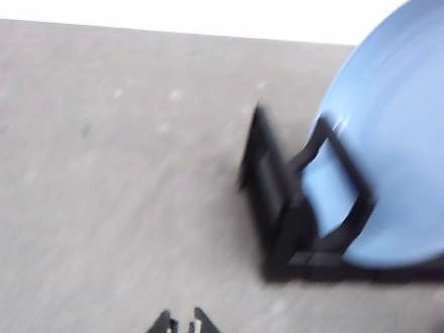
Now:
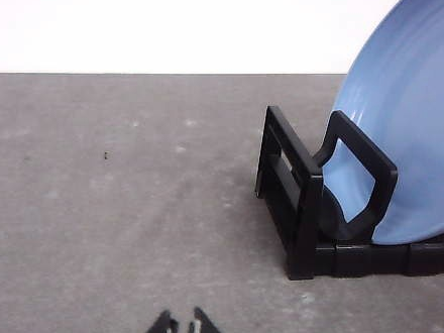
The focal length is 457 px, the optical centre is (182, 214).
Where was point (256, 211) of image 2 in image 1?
[237, 205]
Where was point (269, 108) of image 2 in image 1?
[258, 106]
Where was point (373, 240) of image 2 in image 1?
[347, 252]
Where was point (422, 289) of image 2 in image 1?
[388, 299]
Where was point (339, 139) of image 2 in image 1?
[325, 141]
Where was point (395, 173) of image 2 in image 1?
[376, 193]
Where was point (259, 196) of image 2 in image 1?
[241, 188]
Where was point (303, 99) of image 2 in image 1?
[292, 73]
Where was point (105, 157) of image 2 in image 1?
[86, 133]
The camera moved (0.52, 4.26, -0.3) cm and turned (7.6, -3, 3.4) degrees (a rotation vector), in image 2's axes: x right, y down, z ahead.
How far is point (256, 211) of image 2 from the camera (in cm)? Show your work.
In image 1: (237, 205)
Lens distortion: small
Without the rotation = (237, 205) rotated by (-7.6, 3, -3.4) degrees = (263, 262)
Disparity in y = 262 - 211 = 51 px
Pixels from centre = 262 - 214 = 48 px
Depth = (focal length * move down - pixels from centre * move ahead) / disparity = (457 * 4.26 - 48 * (-0.3)) / 51 = (1946.82 - (-14.4)) / 51 = 1961.22 / 51 = 38.5 cm
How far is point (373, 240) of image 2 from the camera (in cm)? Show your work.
In image 1: (347, 252)
Lens distortion: small
Without the rotation = (347, 252) rotated by (-7.6, 3, -3.4) degrees = (382, 304)
Disparity in y = 304 - 240 = 64 px
Pixels from centre = 304 - 214 = 90 px
Depth = (focal length * move down - pixels from centre * move ahead) / disparity = (457 * 4.26 - 90 * (-0.3)) / 64 = (1946.82 - (-27)) / 64 = 1973.82 / 64 = 30.8 cm
